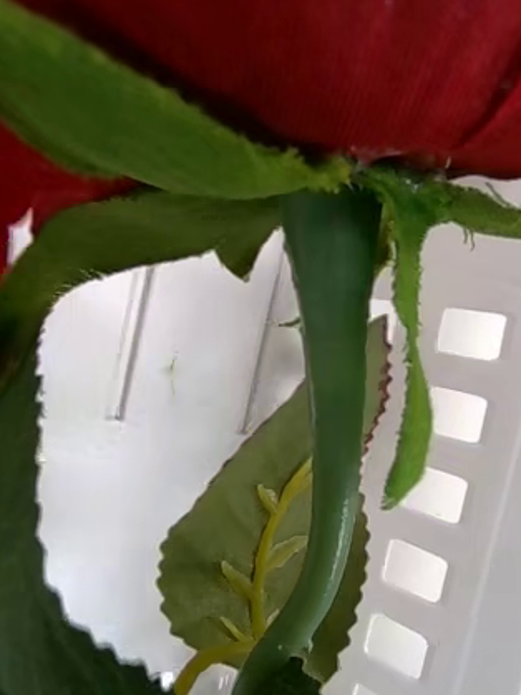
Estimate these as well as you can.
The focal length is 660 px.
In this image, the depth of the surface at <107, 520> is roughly 19.9 cm.
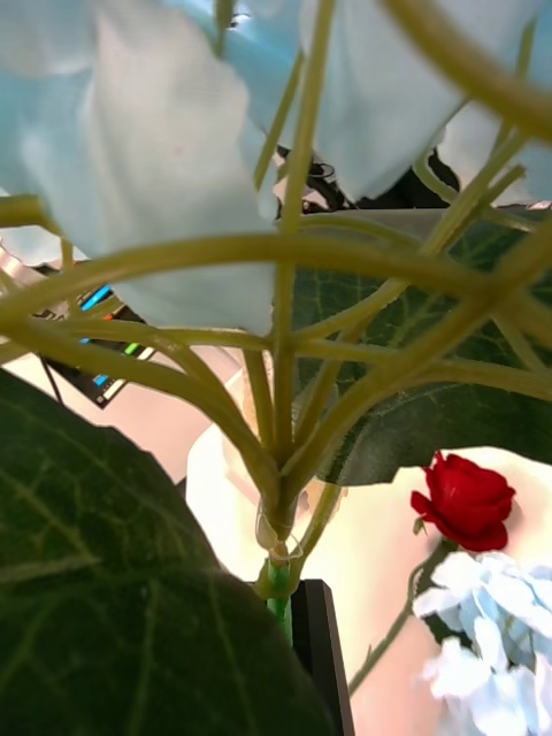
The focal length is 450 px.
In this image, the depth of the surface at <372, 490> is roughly 54.6 cm.
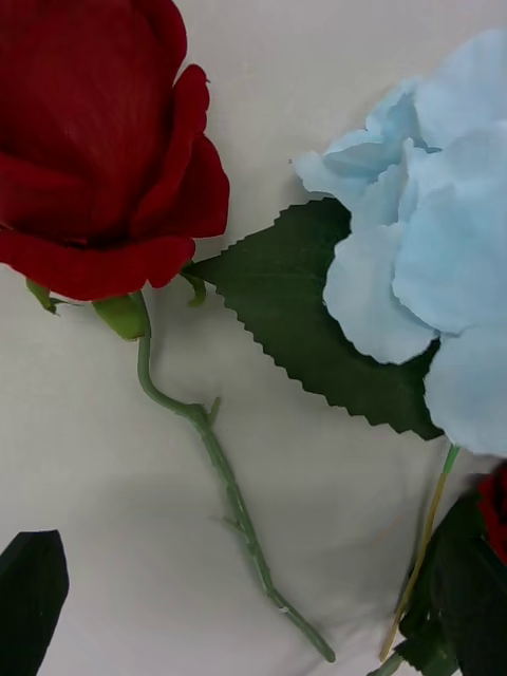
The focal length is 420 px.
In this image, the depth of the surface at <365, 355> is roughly 10.6 cm.
